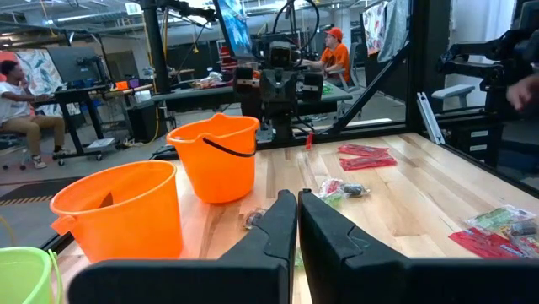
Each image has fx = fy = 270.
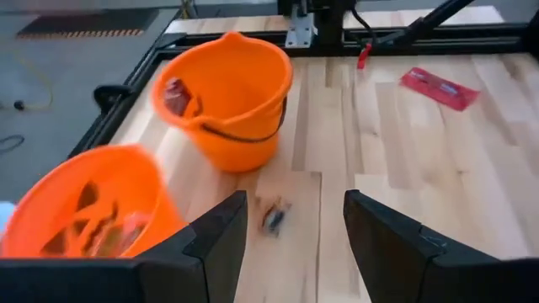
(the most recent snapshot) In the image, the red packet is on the left.
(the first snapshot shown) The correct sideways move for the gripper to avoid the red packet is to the left.
